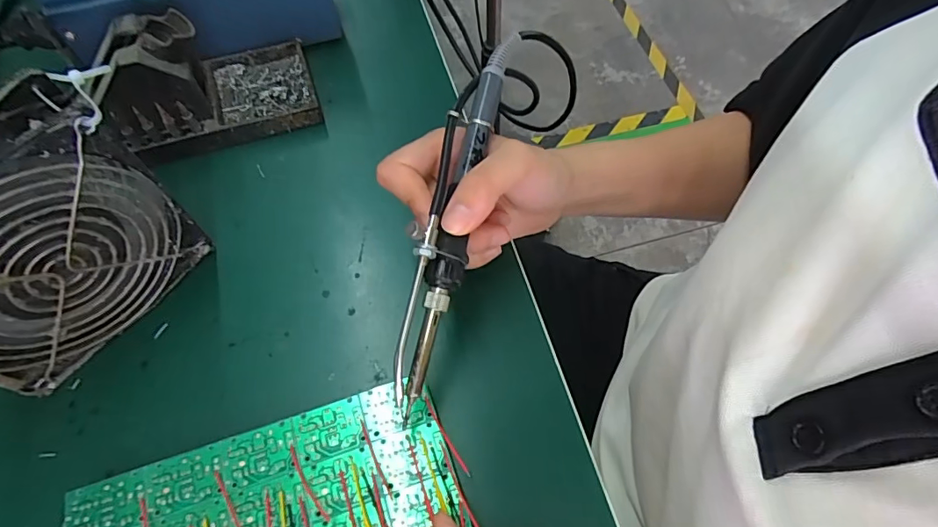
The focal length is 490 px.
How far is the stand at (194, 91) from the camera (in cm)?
33.6
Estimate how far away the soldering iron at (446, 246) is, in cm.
24.5
